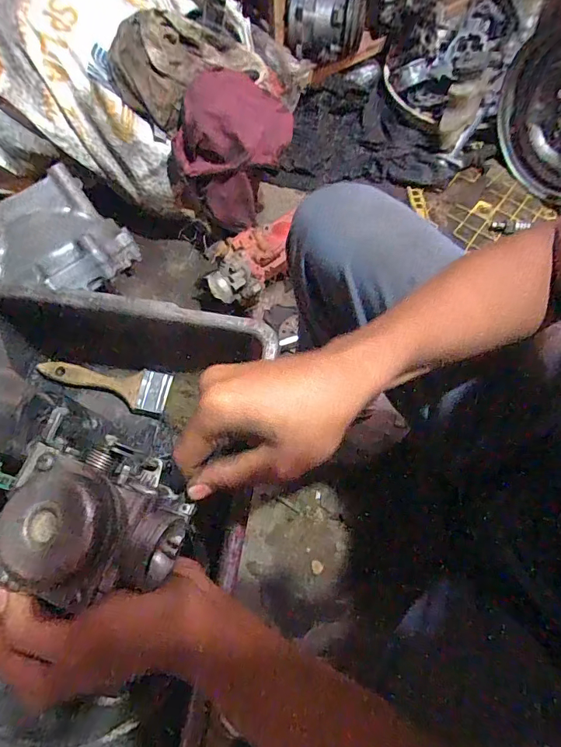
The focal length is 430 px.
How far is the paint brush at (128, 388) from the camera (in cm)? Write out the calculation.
Opposite edges: (37, 371), (198, 386)
Real size across the view ≈ 17.5 cm
Size in the image = √((198 − 37)² + (386 − 371)²) = 162 px
Distance = focal length × real size ÷ size in the image = 430 × 17.5 ÷ 162 = 46.5 cm
